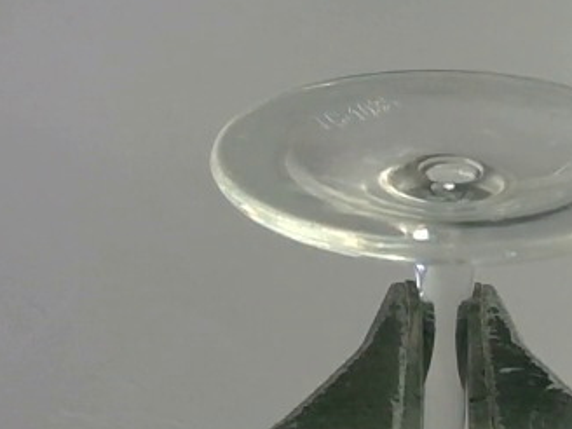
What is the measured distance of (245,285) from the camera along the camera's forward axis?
0.67m

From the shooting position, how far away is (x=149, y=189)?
0.70 meters

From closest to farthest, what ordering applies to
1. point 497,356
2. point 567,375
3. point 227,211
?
point 497,356 → point 567,375 → point 227,211

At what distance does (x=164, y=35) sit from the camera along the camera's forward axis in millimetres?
722

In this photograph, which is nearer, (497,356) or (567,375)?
(497,356)

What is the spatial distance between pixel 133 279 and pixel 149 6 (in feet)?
0.82

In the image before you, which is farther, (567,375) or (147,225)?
(147,225)

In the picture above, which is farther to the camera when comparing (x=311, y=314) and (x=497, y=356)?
(x=311, y=314)

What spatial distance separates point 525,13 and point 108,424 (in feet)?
1.68

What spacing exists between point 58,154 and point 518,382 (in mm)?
666

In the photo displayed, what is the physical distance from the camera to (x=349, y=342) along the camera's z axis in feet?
2.13

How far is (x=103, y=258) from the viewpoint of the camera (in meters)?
0.69

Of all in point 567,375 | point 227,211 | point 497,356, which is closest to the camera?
point 497,356

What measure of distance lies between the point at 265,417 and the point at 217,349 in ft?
0.23

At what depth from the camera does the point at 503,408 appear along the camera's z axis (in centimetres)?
8.1

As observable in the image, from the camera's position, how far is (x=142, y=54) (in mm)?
722

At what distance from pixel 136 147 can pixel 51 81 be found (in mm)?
98

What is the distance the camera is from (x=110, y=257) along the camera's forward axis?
692 millimetres

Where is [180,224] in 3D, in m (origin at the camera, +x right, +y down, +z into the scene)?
(-0.086, 0.008, 0.689)

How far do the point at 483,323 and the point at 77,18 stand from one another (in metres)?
0.69

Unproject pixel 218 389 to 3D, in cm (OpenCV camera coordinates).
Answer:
(-5.2, 14.6, 65.8)

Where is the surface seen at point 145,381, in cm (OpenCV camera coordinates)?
(-11.1, 13.8, 66.7)

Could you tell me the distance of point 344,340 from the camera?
2.136ft
